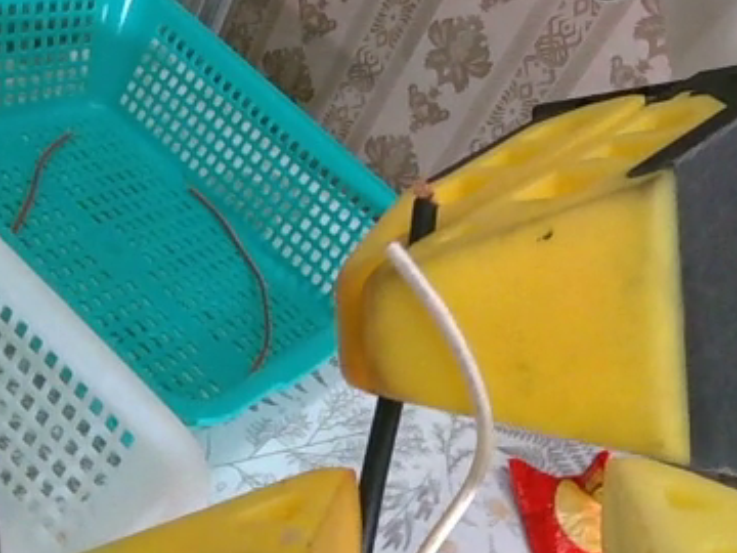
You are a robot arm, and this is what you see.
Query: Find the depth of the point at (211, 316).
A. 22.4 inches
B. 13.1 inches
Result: A
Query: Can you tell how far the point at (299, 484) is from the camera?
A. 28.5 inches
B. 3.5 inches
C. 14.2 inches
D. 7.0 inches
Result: B
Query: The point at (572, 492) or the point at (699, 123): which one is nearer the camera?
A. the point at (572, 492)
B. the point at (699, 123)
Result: B
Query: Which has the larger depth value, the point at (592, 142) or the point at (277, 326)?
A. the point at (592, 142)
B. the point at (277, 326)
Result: B
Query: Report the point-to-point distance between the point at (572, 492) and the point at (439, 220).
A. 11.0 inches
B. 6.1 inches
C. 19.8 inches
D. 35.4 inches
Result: C
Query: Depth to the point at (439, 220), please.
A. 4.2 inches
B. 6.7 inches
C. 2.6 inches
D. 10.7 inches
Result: A
